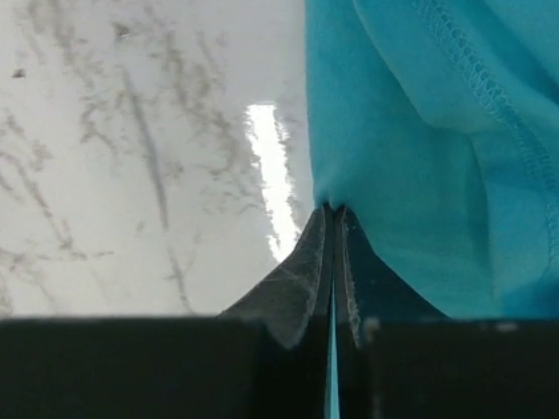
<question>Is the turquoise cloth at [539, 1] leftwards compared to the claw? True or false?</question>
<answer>False</answer>
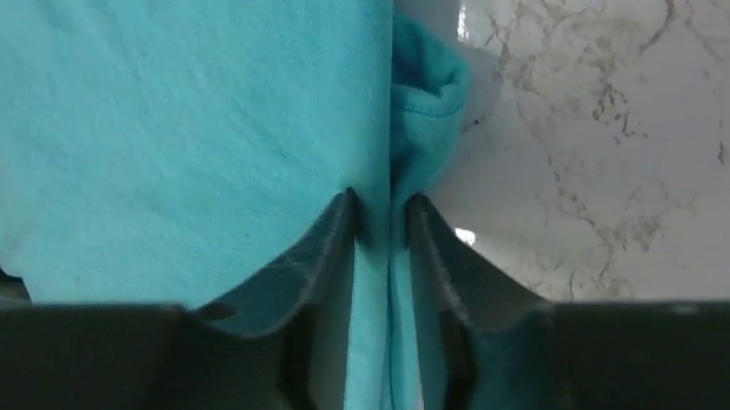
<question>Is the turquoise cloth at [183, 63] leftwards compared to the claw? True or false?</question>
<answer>True</answer>
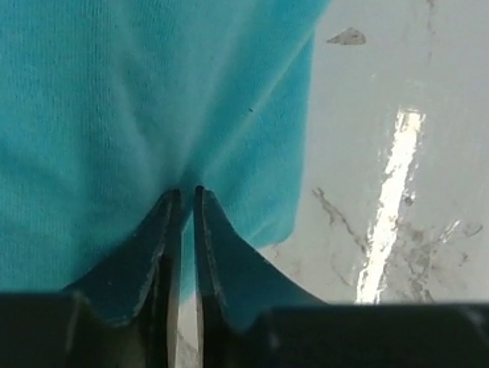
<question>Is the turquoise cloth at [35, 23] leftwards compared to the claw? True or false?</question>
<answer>True</answer>
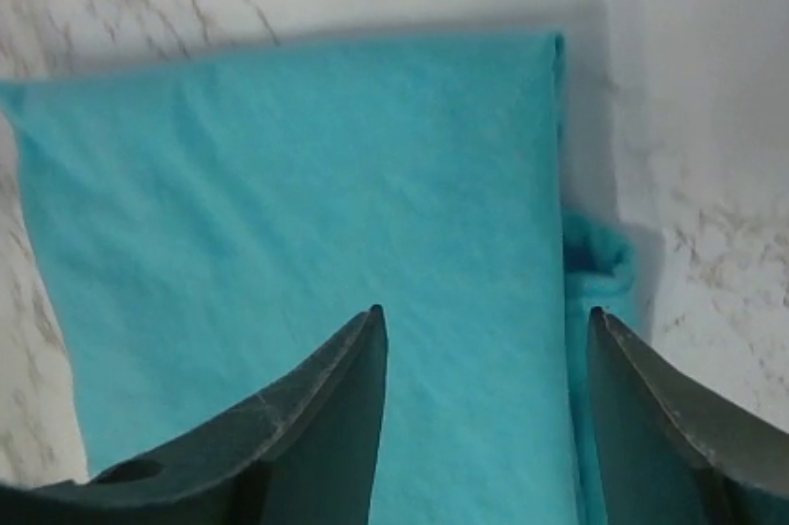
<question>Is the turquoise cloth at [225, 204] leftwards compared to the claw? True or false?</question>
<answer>True</answer>
